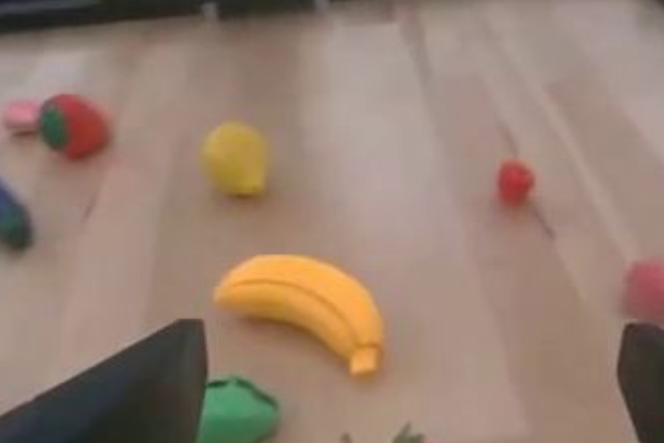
The gripper tips — how far from the banana?
[A] 39 cm
[B] 13 cm
[C] 23 cm
Answer:
C
Follow the gripper's pointing line: does it get within 4.2 cm of the pear near <235, 151>?
[A] No
[B] Yes
Answer:
A
Tell me how much farther the gripper must advance to line up with the pear near <235, 151>.
[A] 31 cm
[B] 65 cm
Answer:
A
